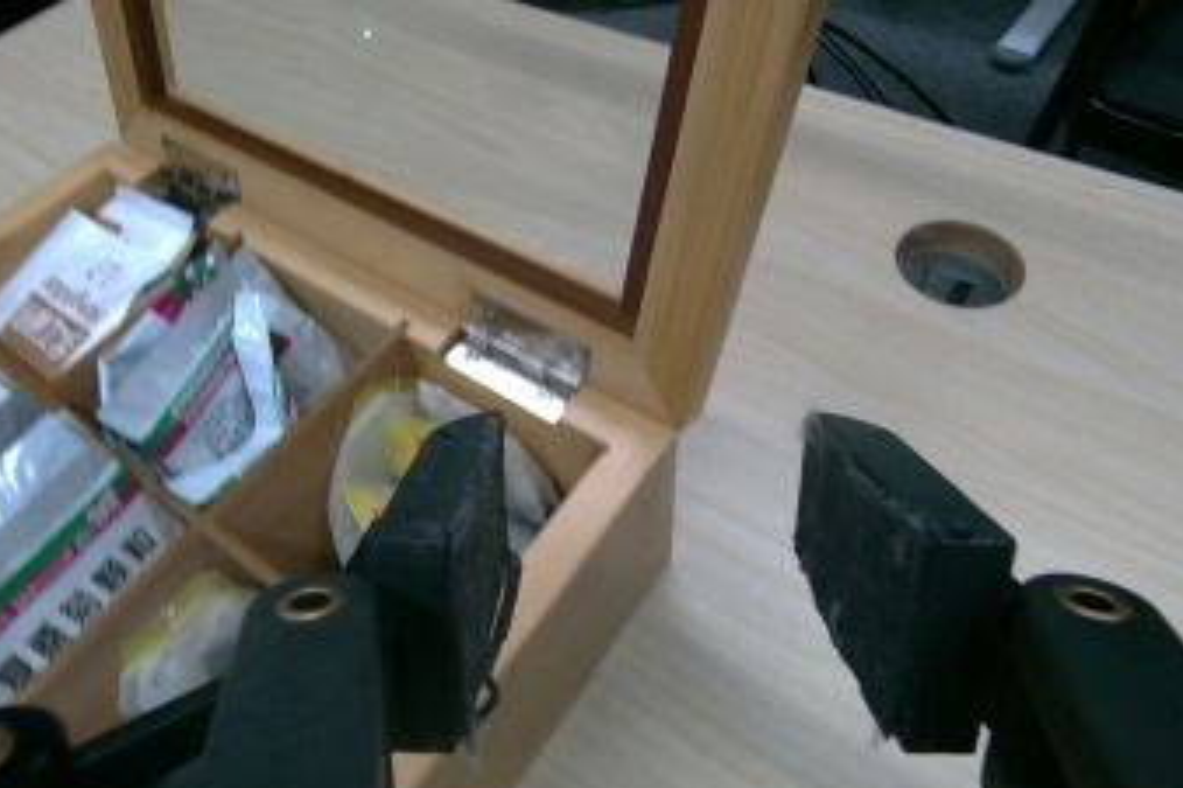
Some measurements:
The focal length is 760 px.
From the image, the width of the metal hinge at x=512, y=355 is estimated at 2.0 centimetres.
Out of the lid and the metal hinge at x=512, y=355, the one further from the camera is the lid.
